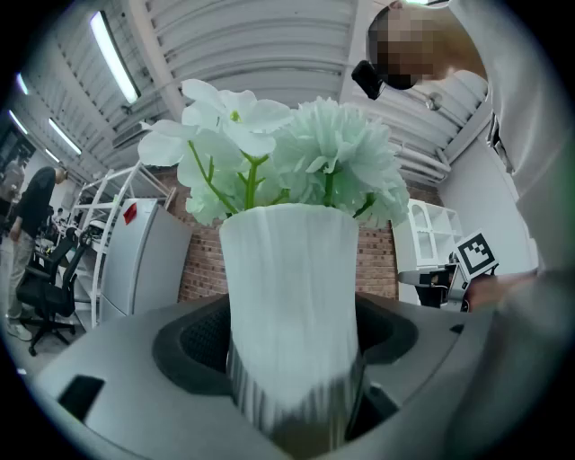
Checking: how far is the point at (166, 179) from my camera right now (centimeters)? 161.3
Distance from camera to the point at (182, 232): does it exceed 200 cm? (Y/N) N
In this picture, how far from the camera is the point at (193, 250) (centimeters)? 123.8
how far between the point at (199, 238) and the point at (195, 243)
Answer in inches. 2.7
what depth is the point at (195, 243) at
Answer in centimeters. 126.0
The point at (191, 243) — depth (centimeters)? 126.4
